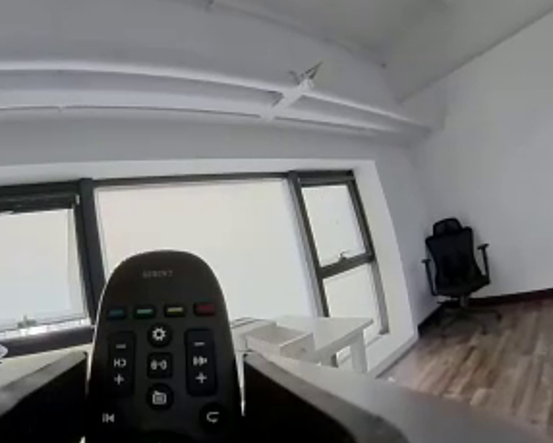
Question: The spot at x=412, y=136 vs the spot at x=39, y=246, which is nearer the lens?
Answer: spot at x=39, y=246

Question: Is it the spot at x=269, y=155 or the spot at x=306, y=165 that's closer to the camera?
Answer: spot at x=269, y=155

Question: Can you see whether the spot at x=252, y=72 or the spot at x=252, y=244 is farther from the camera?
Answer: spot at x=252, y=244

Question: If I drew a straight line from the spot at x=269, y=155 to the spot at x=252, y=72, how long would it be (m)? A rough figure will do. Digits only.
Answer: 0.7

Question: What's the range from the camera to the spot at x=298, y=314 (m)? A rough figure will do. Digits only.
Answer: 2.4

Question: Based on this photo, what's the distance between the spot at x=39, y=246 and the spot at x=298, y=314 (m)? A rough figure will do. Digits only.
Answer: 2.0

Question: Compute the norm of the vector from the spot at x=252, y=244 to the spot at x=306, y=165. [m] A rough figure will do. Digits only.
Answer: 0.8

